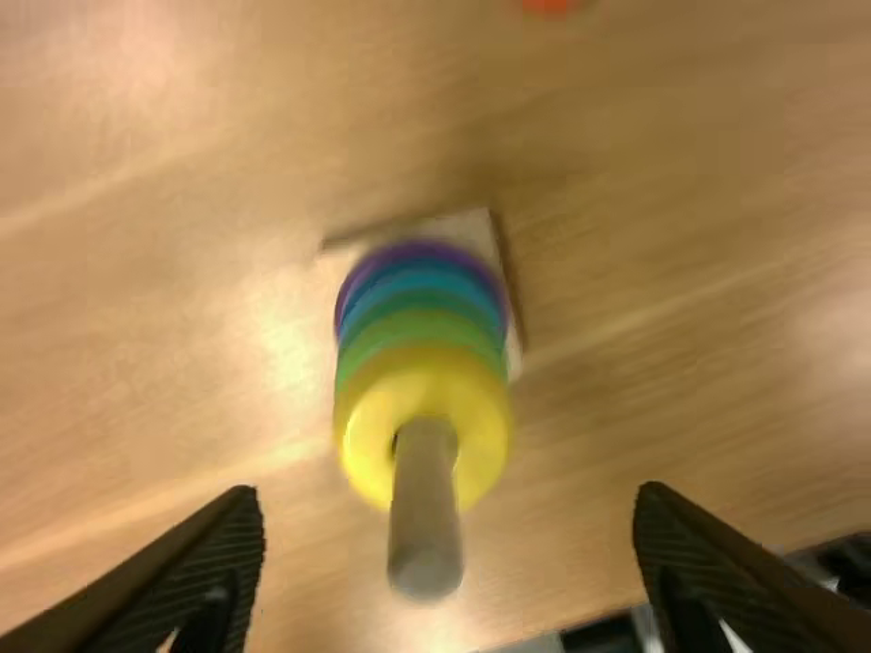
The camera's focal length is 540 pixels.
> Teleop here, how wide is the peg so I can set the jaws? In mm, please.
14 millimetres.
